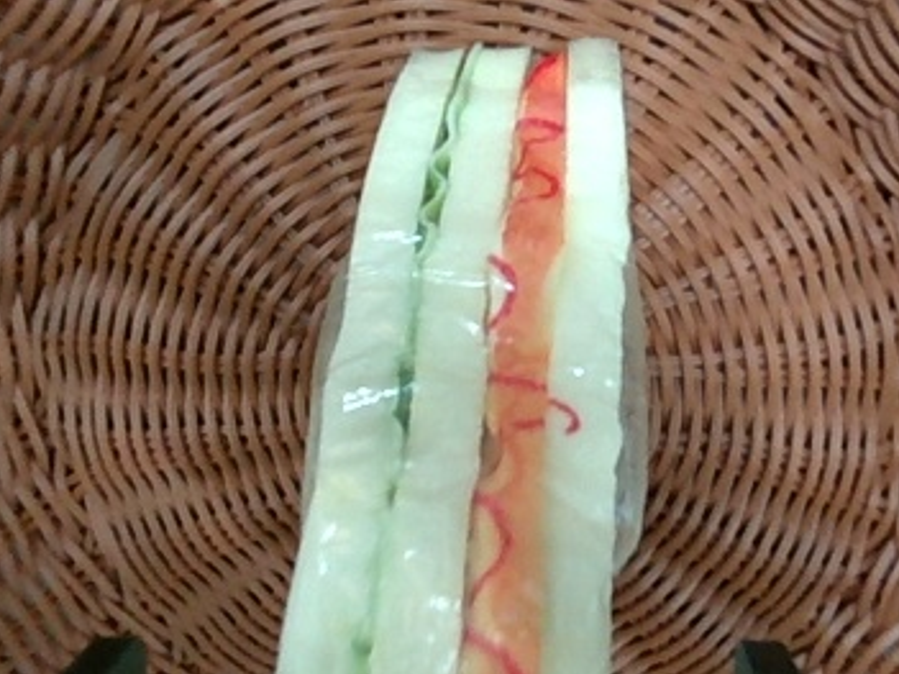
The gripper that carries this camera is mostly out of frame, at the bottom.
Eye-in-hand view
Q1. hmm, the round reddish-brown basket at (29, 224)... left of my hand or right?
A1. Pretty sure it's left.

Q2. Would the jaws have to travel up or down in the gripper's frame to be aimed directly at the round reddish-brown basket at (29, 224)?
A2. Go up.

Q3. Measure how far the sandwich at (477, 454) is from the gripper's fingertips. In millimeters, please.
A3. Something like 36 mm.

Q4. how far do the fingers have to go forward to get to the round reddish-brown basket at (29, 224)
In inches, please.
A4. About 3.7 in along the axis.

